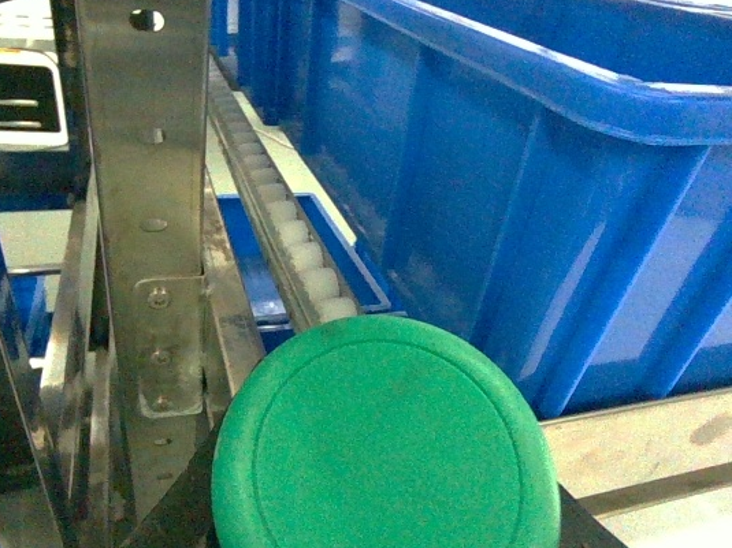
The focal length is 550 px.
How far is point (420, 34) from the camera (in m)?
0.291
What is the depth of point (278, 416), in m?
0.068
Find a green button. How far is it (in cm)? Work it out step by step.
Pixel: (382, 455)
Opposite edges: (218, 442), (546, 442)
Size in the image = 546 - 218 = 328 px
True size ≈ 4.0 cm
Distance from the camera = focal length · true size / size in the image = 550 · 4.0 / 328 = 6.7 cm
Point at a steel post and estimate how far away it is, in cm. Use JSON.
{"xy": [144, 146], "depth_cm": 23.7}
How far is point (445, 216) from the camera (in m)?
0.303
